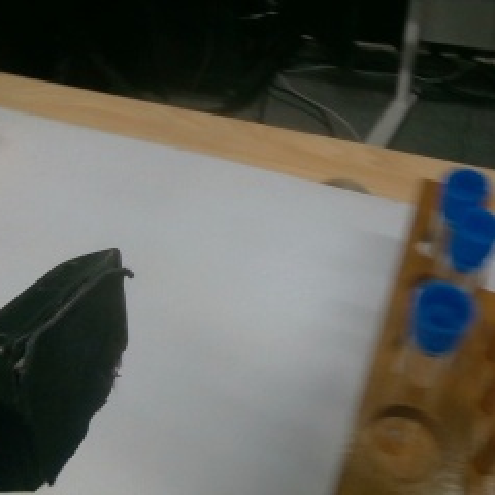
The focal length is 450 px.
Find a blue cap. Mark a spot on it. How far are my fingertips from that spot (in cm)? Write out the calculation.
Where the fingertips would meet: pixel (308, 273), depth ≈ 11.2 cm
Blue cap: pixel (442, 312), depth ≈ 12.7 cm
Forward = object depth - fingertip depth = 12.7 - 11.2 = 1.5 cm
Right of the fingertips ≈ 3.9 cm
Down from the fingertips ≈ 1.2 cm
Straight-line distance = √(forward² + right² + down²) = √(1.5² + 3.9² + 1.2²) = 4.3 cm
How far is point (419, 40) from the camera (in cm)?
151.3
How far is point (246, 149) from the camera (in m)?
0.447
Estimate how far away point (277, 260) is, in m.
0.312
